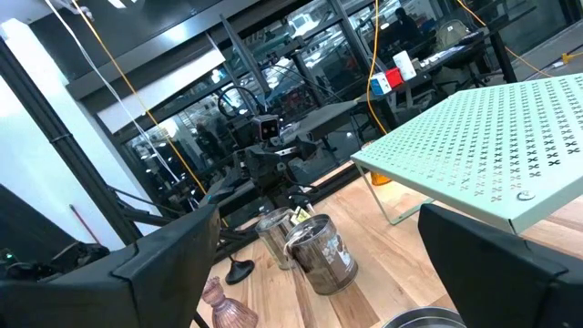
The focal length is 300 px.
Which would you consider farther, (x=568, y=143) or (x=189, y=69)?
(x=189, y=69)

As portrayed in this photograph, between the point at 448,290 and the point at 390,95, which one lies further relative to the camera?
the point at 390,95

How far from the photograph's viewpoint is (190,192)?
11.024ft

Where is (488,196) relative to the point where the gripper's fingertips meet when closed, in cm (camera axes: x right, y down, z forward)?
(12.5, 0.4, 9.9)

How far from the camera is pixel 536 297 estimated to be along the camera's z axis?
0.06 meters

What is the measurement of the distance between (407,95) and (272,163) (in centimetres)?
274.0

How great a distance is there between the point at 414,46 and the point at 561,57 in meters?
1.58

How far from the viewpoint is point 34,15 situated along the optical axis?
105.23 inches

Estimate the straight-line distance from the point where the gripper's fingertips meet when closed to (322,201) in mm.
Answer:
667

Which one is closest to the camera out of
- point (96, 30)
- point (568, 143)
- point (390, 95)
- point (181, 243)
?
point (181, 243)

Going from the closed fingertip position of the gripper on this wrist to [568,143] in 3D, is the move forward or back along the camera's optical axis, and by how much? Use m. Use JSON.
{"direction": "forward", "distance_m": 0.105}

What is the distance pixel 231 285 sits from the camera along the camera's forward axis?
600mm

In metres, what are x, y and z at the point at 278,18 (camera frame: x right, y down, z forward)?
(-0.187, -1.418, 2.867)

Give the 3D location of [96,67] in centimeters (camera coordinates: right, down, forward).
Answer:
(-193.5, -92.4, 280.8)

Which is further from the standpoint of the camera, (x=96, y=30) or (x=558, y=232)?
(x=96, y=30)

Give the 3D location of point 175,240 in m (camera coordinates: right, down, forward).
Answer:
(-0.031, 0.020, 0.075)

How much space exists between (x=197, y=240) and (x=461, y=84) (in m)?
3.88

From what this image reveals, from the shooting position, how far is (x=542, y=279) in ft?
0.20

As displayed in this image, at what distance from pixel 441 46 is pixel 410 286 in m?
2.97

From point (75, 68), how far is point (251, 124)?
10.208ft

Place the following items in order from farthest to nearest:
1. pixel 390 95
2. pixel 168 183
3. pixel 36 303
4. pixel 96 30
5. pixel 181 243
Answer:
1. pixel 168 183
2. pixel 96 30
3. pixel 390 95
4. pixel 181 243
5. pixel 36 303

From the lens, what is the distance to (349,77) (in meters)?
3.17

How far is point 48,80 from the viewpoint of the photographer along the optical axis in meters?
2.69

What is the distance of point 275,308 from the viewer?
18.02 inches

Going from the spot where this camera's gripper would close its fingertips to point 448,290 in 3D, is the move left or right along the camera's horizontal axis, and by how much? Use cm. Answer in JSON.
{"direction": "right", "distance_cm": 3.7}

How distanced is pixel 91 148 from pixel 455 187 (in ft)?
11.04

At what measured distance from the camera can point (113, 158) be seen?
2.98 m
